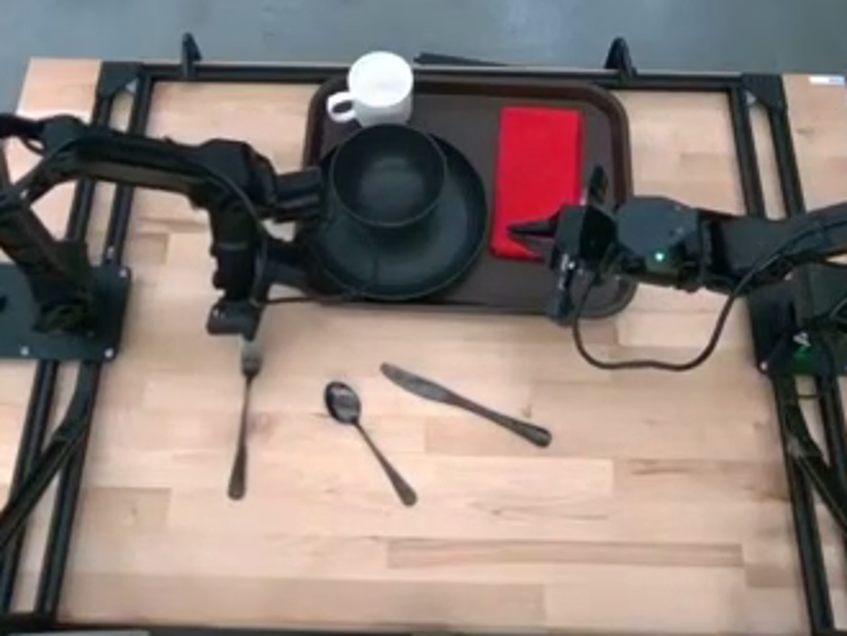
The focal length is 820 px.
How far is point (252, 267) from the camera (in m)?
0.943
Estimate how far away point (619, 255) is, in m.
0.858
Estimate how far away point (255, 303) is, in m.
0.916
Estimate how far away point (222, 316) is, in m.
0.896
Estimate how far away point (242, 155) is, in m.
0.857
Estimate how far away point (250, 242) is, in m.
0.926
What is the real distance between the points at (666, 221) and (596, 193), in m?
0.137
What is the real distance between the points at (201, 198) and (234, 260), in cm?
12.0
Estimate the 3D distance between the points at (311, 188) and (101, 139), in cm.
25.3
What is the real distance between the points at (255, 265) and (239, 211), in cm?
10.6
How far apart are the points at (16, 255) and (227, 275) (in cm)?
22.3
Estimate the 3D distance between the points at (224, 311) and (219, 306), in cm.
1.2
